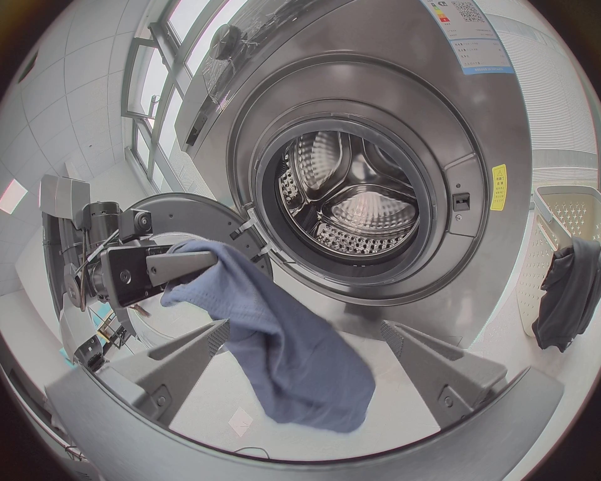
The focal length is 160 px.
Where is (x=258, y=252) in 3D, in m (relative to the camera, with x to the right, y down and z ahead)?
(-0.101, 0.030, 0.384)

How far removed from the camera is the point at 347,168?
0.466 m

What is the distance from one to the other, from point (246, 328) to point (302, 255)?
11.67 inches

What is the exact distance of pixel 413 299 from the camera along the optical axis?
27.0cm

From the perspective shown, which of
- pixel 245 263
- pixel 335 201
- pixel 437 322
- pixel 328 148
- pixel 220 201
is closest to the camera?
pixel 245 263

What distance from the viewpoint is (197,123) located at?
252mm

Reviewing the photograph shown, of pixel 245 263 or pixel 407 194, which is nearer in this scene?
pixel 245 263

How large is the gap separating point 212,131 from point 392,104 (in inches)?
12.01

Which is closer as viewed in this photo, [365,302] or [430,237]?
[430,237]

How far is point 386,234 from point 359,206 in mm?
131

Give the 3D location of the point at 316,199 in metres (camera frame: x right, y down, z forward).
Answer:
(0.062, -0.157, 0.617)

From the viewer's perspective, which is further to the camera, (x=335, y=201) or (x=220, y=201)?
(x=335, y=201)

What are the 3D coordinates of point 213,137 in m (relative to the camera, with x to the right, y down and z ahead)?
(-0.171, -0.203, 0.263)

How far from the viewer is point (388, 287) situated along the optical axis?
0.296 m

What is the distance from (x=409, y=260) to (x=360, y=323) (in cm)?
29.6

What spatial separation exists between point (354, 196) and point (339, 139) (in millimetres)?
195

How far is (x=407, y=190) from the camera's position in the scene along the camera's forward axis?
42.1cm

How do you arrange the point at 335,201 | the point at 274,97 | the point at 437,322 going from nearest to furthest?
the point at 274,97
the point at 437,322
the point at 335,201

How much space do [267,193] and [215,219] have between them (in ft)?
0.414

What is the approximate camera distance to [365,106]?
0.464 ft

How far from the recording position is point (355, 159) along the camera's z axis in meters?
0.436

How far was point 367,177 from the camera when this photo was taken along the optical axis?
461 mm

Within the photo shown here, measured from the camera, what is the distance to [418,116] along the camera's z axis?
0.119 m
